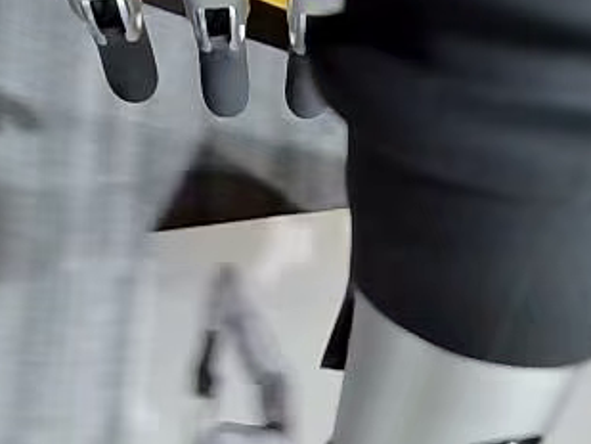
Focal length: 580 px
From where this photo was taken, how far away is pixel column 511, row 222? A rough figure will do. 64 mm
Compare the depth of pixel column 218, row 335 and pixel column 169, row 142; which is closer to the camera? pixel column 218, row 335
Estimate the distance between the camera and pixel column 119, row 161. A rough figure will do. 648 mm
